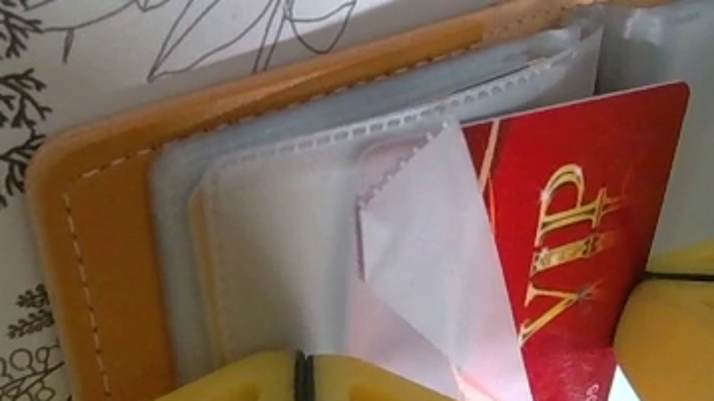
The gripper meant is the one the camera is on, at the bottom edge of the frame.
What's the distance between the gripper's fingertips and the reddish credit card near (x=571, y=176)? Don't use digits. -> Four centimetres.
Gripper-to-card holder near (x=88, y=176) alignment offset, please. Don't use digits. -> Two centimetres to the left; three centimetres up.
